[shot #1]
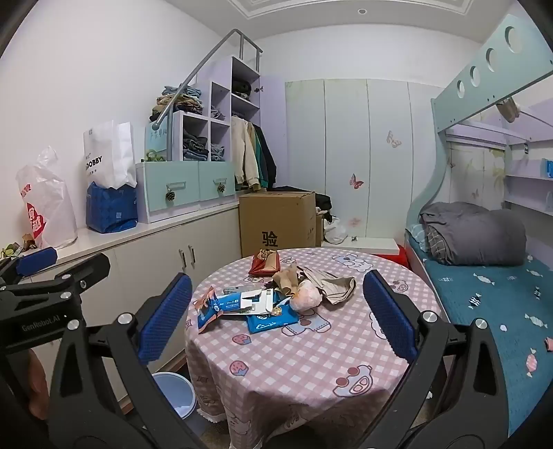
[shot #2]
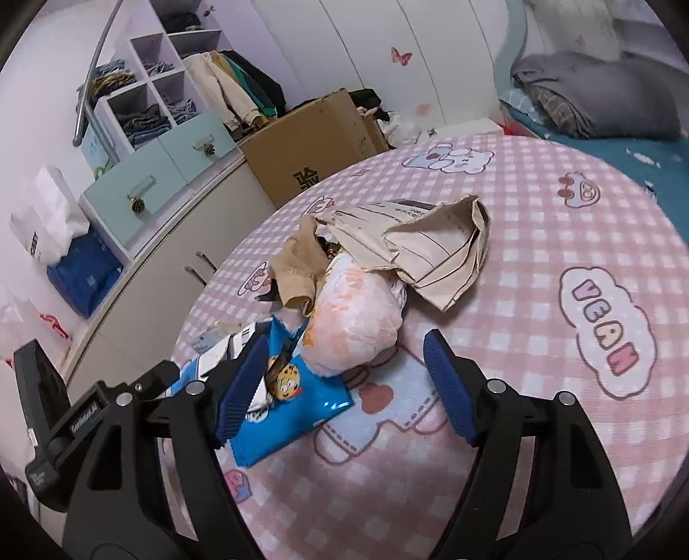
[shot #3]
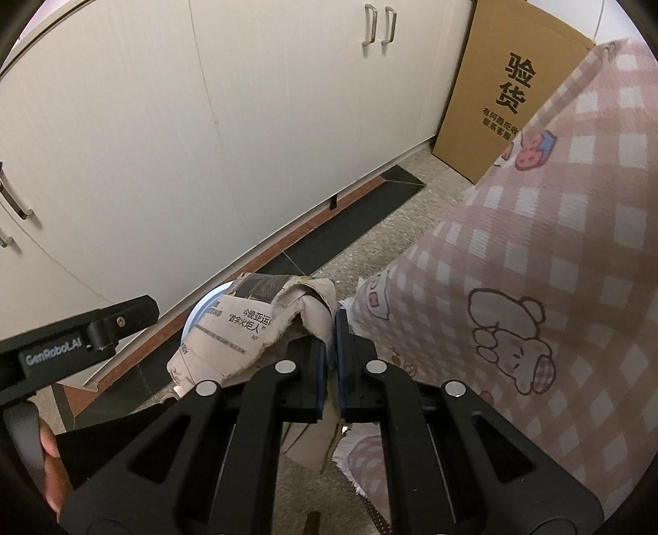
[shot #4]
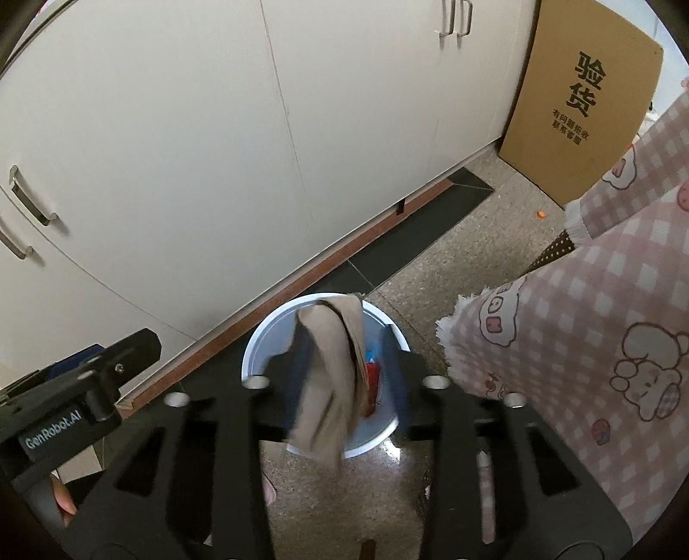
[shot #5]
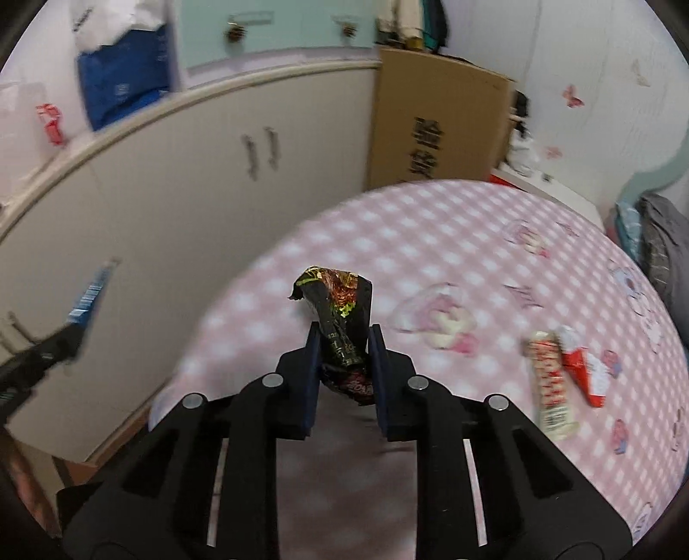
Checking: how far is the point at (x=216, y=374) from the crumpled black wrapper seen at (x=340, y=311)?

82 mm

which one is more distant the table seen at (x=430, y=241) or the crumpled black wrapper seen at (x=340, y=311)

The table

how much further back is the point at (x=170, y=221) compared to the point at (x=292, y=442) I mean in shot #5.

382 mm

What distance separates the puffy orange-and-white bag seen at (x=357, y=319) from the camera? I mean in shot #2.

126 mm

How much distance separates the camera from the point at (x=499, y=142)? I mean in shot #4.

935 mm

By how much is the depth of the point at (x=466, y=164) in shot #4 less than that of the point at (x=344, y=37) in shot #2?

192 mm

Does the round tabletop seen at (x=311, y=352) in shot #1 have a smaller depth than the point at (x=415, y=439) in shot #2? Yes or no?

No

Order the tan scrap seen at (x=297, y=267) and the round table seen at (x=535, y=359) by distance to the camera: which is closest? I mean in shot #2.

The round table

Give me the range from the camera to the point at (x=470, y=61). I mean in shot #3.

607 mm

